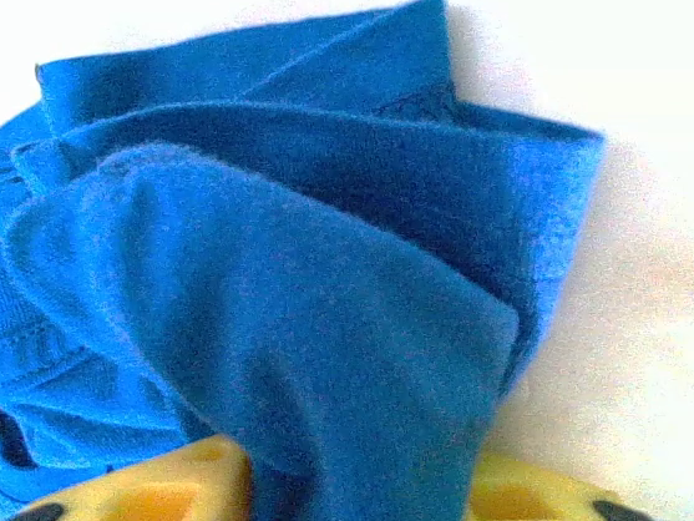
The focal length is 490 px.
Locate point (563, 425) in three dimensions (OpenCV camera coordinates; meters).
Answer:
(0.033, 0.025, 0.074)

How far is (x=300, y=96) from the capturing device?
0.085 meters

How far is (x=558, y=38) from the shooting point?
0.210 feet

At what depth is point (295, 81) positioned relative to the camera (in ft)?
0.279

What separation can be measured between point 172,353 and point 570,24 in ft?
0.236

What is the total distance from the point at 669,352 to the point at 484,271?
0.026m

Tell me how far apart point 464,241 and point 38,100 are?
12.9 centimetres

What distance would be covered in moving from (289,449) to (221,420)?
0.012 metres

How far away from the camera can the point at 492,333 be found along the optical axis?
0.234 feet

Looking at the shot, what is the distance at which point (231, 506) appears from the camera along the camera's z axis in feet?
0.221

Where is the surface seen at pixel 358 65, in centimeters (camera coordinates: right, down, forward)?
(0.2, -3.2, 8.1)

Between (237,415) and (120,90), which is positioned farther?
(120,90)

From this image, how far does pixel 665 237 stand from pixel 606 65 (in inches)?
0.89

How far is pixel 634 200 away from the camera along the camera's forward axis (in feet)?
0.207

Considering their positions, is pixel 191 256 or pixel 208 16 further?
pixel 208 16

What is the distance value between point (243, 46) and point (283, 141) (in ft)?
0.074

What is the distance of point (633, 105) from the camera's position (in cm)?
6.1

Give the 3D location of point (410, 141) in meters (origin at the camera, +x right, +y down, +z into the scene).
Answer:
(0.010, -0.019, 0.078)

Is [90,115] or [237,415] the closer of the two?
[237,415]

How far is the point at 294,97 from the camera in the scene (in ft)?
0.282

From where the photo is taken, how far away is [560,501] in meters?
0.067
